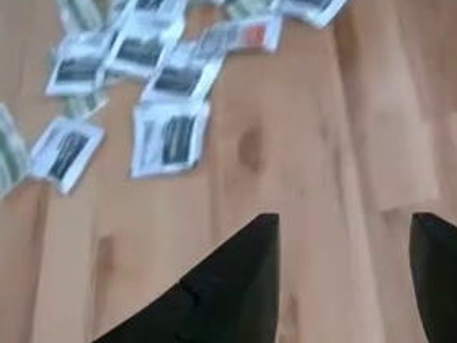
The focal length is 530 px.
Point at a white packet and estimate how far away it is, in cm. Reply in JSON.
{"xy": [69, 142], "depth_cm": 38.7}
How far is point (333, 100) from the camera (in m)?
0.337
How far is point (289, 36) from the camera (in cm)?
37.0
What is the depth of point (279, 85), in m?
0.354
